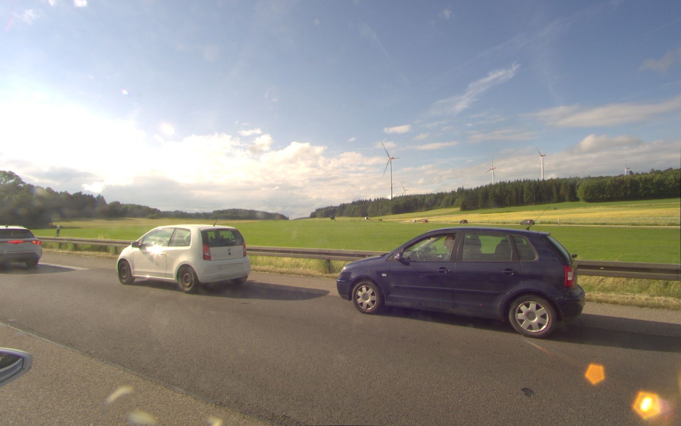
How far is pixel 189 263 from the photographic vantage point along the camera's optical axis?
296 inches

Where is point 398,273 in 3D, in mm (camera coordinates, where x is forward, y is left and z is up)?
(5486, -899, -812)

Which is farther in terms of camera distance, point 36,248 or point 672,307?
point 36,248

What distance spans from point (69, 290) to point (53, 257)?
9.81 metres

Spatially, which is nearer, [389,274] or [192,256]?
[389,274]

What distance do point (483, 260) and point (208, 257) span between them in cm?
555

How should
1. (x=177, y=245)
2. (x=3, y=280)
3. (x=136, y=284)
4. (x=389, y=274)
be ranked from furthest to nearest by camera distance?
(x=3, y=280) → (x=136, y=284) → (x=177, y=245) → (x=389, y=274)

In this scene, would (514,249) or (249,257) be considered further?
(249,257)

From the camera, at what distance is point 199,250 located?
7.53m

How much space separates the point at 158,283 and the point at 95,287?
1339mm

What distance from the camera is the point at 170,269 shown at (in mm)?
7889

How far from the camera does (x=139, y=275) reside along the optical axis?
8444 millimetres

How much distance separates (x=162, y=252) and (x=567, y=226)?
294 ft

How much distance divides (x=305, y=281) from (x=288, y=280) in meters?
0.47

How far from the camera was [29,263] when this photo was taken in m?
12.9

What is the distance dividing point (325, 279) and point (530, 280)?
5744mm

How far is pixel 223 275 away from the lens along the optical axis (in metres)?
7.71

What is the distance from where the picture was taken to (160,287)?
835 centimetres

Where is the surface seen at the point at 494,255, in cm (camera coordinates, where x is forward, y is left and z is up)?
(599, -265, -59)

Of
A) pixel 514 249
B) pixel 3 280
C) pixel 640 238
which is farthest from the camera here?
pixel 640 238

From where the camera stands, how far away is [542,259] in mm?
4609

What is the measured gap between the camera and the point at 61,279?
9.42 m

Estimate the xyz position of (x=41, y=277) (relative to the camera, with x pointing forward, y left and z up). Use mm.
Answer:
(9647, 8304, -1544)
